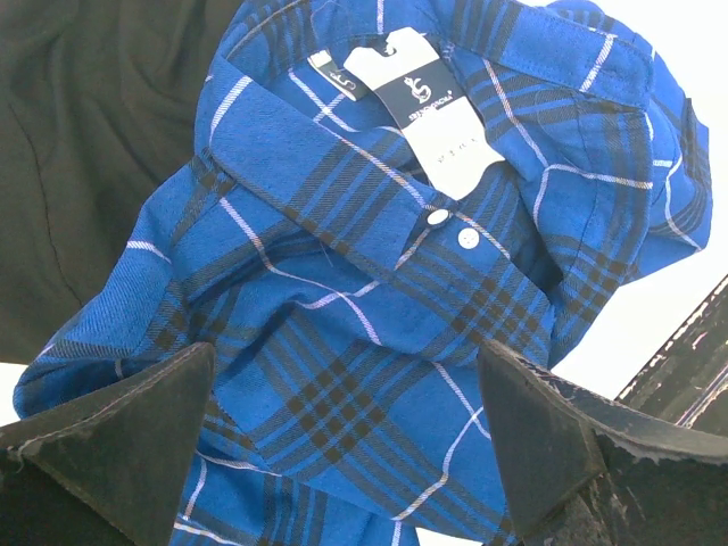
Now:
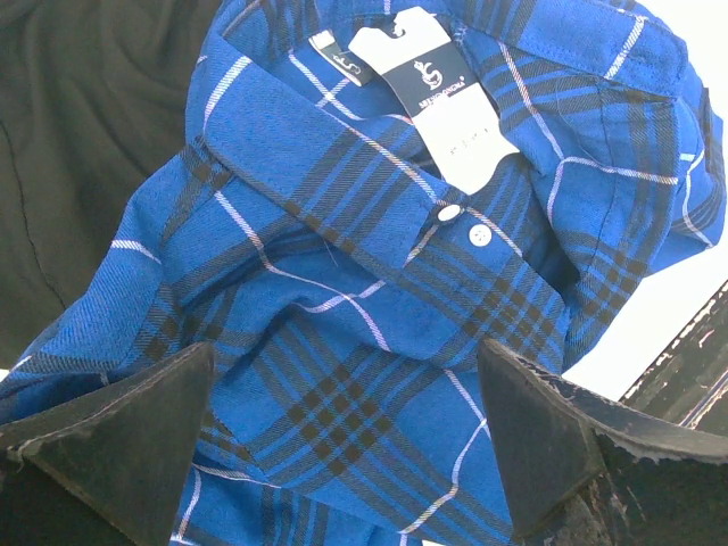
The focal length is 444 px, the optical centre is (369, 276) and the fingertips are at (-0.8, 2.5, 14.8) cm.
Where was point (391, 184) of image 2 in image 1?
[382, 190]
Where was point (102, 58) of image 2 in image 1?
[120, 79]
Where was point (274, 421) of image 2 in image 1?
[275, 411]
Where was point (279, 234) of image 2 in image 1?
[278, 237]
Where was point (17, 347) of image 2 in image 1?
[37, 342]
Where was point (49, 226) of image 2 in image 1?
[70, 232]
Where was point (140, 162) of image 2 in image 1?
[153, 172]
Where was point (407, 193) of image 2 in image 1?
[397, 199]
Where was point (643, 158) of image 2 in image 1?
[619, 165]
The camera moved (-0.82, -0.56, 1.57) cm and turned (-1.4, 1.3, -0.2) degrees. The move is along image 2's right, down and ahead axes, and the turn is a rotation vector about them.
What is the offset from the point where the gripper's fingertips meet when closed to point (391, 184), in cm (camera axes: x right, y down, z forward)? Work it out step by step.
Same point in image 1: (382, 190)
Lens distortion: small
Corrected for the turn = (382, 190) rotated by (1.4, -1.3, 0.2) degrees = (372, 179)
Shift in x = 372 − 391 = -19 px
Pixels from centre = 372 − 369 = 3 px
Depth = (focal length × move right − pixels from centre × move ahead) ÷ shift = (444 × (-0.82) − 3 × 1.57) ÷ (-19) = (-364.08 − 4.71) ÷ (-19) = -368.79 ÷ (-19) = 19.4 cm
Right of the camera = (x − centre x) × depth ÷ focal length = (391 − 369) × 19.4 ÷ 444 = 1.0 cm
Down from the camera = (y − centre y) × depth ÷ focal length = (184 − 276) × 19.4 ÷ 444 = -4.0 cm
Offset = (right, down, depth) − fingertips = (1.0, -4.0, 19.4) − (-0.8, 2.5, 14.8) = (1.8, -6.5, 4.6) cm
Would closing now pinch that exact spot? no
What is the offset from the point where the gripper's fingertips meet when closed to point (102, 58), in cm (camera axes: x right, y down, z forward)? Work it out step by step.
Same point in image 1: (120, 79)
Lens distortion: small
Corrected for the turn = (120, 79) rotated by (1.4, -1.3, 0.2) degrees = (104, 62)
Shift in y = 62 − 58 = 4 px, too small to triangulate
Depth by eye ≈ 22.3 cm
Right of the camera ≈ -13.6 cm
Down from the camera ≈ -11.1 cm
Offset = (right, down, depth) − fingertips = (-13.6, -11.1, 22.3) − (-0.8, 2.5, 14.8) = (-12.8, -13.6, 7.5) cm
Would closing now pinch that exact spot? no
